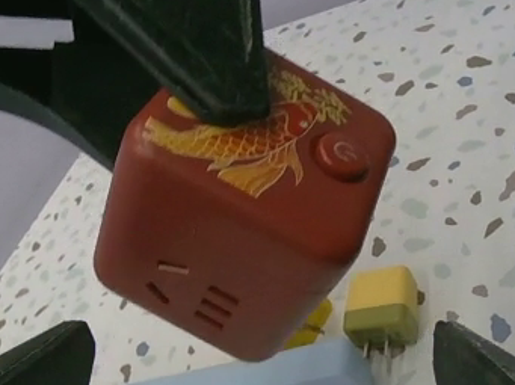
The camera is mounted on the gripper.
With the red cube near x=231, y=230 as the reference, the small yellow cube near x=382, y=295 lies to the right in the picture.
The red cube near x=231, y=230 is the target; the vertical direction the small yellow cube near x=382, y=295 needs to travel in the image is up.
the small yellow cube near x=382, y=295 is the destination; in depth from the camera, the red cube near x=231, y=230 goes farther
